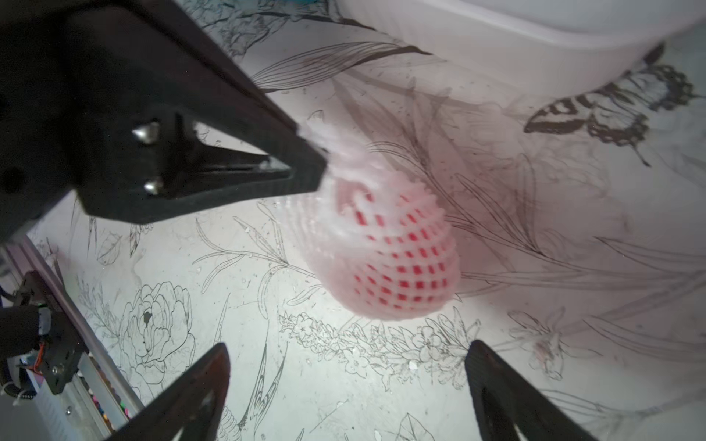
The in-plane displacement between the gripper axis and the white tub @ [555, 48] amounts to 9.6 centimeters to the right and 10.2 centimeters up.
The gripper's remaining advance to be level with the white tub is 7.4 centimeters.
